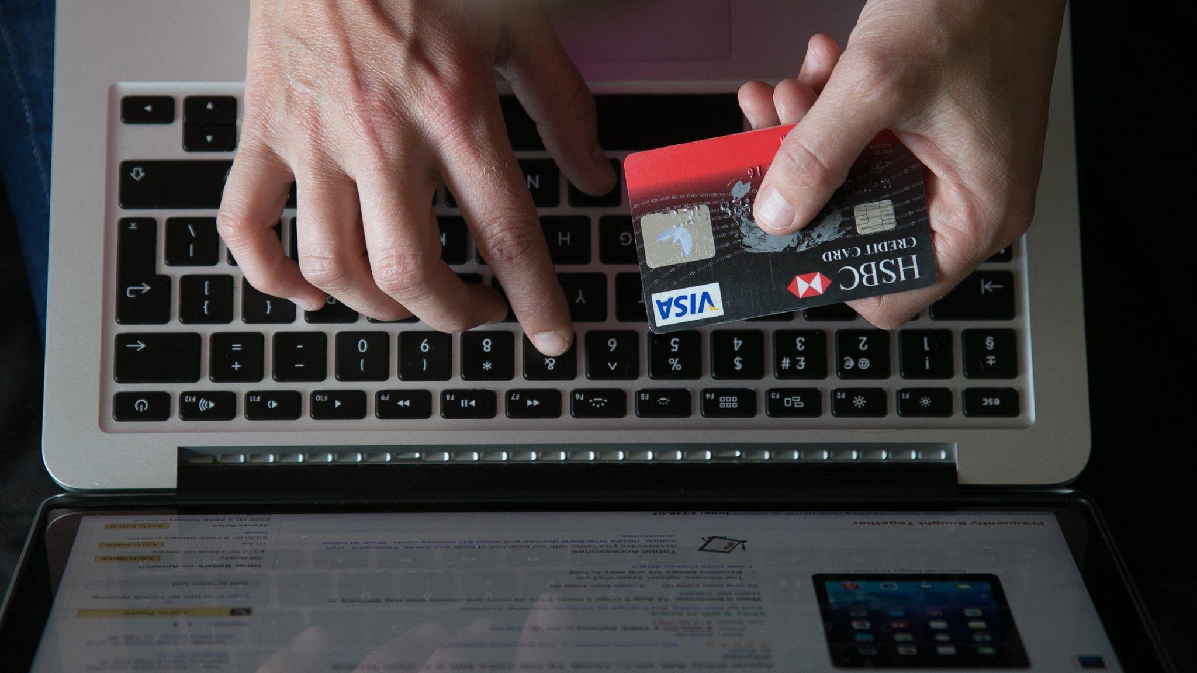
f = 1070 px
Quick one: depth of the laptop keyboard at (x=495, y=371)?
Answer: Roughly 0.337 m.
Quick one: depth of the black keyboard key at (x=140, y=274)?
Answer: Roughly 0.337 m.
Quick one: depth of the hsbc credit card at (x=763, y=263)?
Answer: Roughly 0.301 m.
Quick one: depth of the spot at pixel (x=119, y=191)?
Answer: Roughly 0.339 m.
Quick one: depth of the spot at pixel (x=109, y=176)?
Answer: Roughly 0.340 m.
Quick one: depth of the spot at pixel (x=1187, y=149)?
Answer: Roughly 0.403 m.
